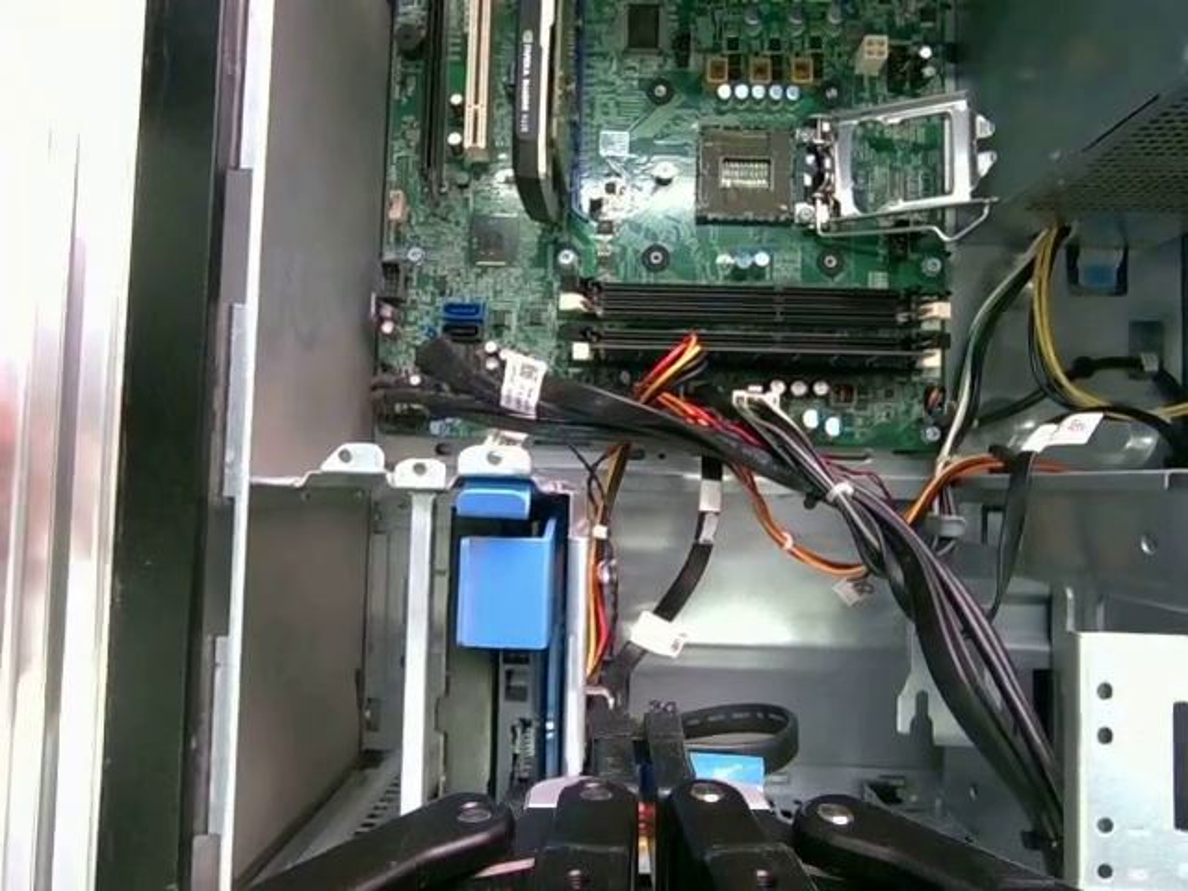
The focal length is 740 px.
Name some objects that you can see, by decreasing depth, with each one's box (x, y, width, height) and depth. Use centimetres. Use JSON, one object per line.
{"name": "green computer motherboard", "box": [377, 0, 572, 451], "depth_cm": 31.9}
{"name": "black memory slot", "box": [421, 0, 28, 202], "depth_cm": 31.6}
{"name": "perforated metal bracket", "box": [796, 93, 201, 150], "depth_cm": 31.3}
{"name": "black memory slot", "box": [590, 284, 333, 45], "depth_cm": 30.9}
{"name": "black memory slot", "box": [577, 329, 364, 42], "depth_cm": 30.2}
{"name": "black cable bundle", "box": [601, 457, 123, 243], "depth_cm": 28.2}
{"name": "black cable bundle", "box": [418, 340, 644, 523], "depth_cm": 20.4}
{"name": "perforated metal bracket", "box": [390, 458, 59, 357], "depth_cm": 17.6}
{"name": "perforated metal bracket", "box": [457, 446, 76, 31], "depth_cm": 17.6}
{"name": "blue plastic drive bracket", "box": [457, 518, 100, 132], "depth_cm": 17.5}
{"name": "blue plastic drive bracket", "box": [455, 479, 78, 41], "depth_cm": 17.1}
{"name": "perforated metal bracket", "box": [1062, 631, 126, 258], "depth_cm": 16.5}

